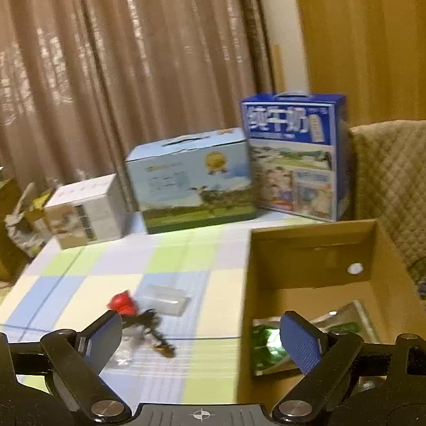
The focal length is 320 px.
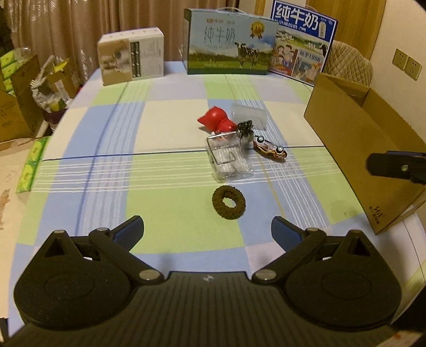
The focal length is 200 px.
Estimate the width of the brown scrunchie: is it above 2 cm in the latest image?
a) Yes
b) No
a) Yes
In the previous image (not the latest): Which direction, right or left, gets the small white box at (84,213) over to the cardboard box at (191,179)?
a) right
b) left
a) right
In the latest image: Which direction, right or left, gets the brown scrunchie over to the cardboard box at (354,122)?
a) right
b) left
a) right
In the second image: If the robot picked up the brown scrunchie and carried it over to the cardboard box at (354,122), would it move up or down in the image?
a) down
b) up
b) up
